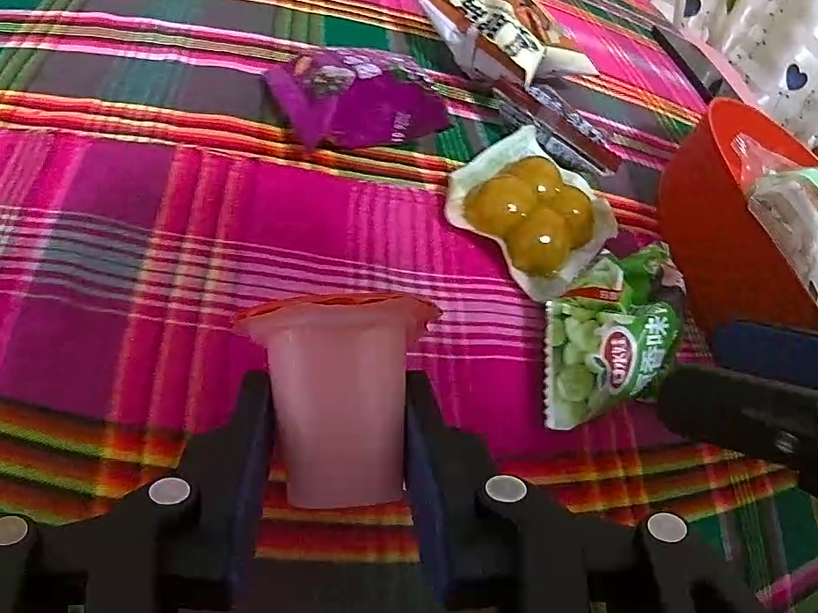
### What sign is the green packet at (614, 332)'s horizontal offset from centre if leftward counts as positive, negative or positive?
Negative

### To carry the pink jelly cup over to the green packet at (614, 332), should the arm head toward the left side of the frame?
No

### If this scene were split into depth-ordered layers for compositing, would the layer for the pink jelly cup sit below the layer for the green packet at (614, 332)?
No

